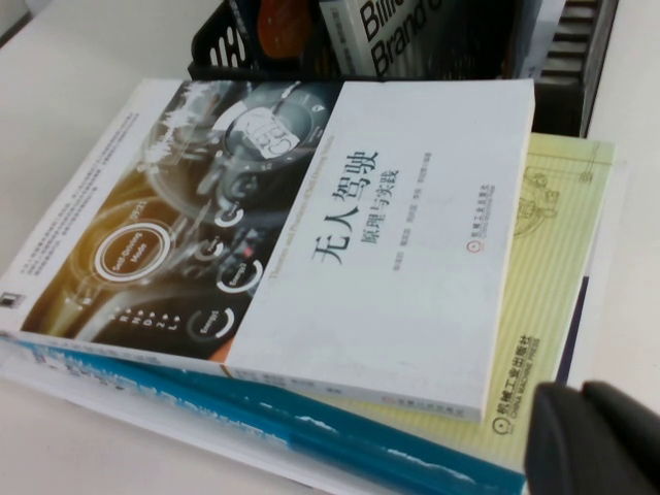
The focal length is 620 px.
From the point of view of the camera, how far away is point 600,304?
11.68 inches

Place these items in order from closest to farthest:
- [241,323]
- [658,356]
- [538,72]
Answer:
[241,323]
[658,356]
[538,72]

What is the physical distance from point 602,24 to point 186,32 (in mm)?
401

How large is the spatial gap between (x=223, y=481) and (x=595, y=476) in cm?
27.2

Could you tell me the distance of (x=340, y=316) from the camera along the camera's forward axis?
10.19 inches

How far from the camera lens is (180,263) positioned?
0.297 metres

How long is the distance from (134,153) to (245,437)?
0.179 metres

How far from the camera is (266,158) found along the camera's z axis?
13.10 inches

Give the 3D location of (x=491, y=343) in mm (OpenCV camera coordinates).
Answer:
(62, 31, 236)

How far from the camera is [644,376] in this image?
31.2 cm

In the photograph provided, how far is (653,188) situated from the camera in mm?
383

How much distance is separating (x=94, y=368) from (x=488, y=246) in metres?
0.187

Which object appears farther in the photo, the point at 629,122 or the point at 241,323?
the point at 629,122

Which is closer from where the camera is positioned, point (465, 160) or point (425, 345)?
point (425, 345)

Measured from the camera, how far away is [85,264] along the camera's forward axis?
31.1 centimetres

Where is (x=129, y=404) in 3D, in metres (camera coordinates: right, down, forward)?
(-0.096, 0.070, 0.305)

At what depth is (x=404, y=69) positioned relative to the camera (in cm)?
44.8

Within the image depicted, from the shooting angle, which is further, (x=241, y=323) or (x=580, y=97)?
(x=580, y=97)

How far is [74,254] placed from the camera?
31.8 centimetres

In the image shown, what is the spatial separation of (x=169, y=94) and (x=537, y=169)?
0.739ft

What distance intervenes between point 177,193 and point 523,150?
0.575 feet

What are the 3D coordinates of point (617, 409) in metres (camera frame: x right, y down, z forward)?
(0.046, 0.024, 0.101)

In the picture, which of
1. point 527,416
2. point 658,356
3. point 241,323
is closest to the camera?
point 527,416
